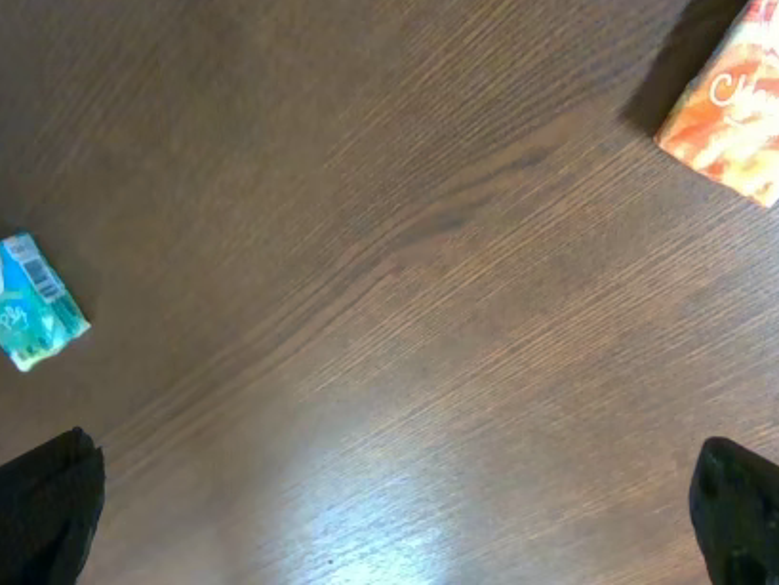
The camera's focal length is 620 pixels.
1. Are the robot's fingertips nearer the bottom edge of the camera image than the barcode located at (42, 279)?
Yes.
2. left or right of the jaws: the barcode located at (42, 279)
Left!
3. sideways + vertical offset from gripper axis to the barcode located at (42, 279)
Shift 9 in left and 5 in down.
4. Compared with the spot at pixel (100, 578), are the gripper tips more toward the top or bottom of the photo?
The gripper tips are nearer the top of the photo than the spot at pixel (100, 578).
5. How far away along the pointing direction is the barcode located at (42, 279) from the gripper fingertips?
Around 11 in to go.
